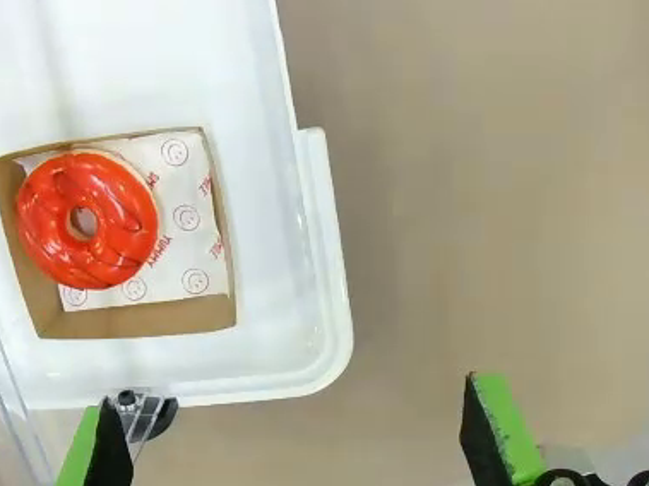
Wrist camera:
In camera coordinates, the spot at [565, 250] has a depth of 0.42 meters.
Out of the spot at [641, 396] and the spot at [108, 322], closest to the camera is the spot at [108, 322].
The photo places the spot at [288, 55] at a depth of 0.36 meters.
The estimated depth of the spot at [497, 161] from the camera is 0.39 meters.
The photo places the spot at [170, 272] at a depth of 0.40 meters.
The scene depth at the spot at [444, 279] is 0.42 meters.
